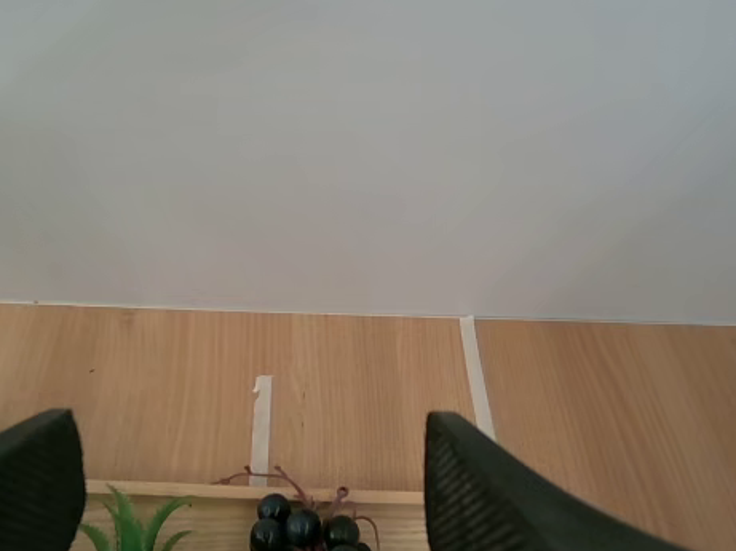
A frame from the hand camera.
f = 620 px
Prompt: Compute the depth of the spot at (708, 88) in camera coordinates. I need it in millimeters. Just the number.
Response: 351

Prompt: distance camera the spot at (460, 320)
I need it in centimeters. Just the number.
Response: 52.3

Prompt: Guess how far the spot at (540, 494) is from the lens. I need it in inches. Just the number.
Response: 3.2

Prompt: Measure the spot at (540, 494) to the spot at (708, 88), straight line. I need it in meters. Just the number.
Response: 0.341

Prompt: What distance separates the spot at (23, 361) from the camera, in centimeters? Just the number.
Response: 45.3

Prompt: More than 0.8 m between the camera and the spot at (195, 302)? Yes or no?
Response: no

